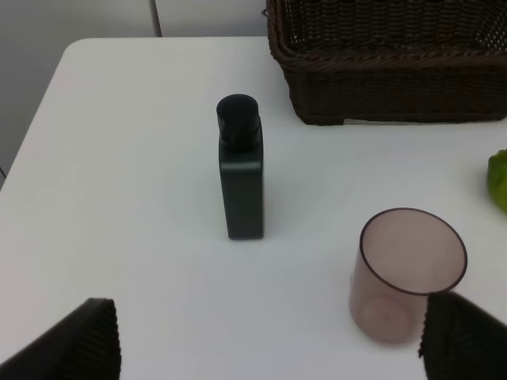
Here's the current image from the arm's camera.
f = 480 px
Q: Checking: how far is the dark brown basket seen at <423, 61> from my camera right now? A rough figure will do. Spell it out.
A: Seventeen inches.
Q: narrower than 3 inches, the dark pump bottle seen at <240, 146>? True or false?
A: True.
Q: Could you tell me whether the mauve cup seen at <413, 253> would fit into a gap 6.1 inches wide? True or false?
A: True.
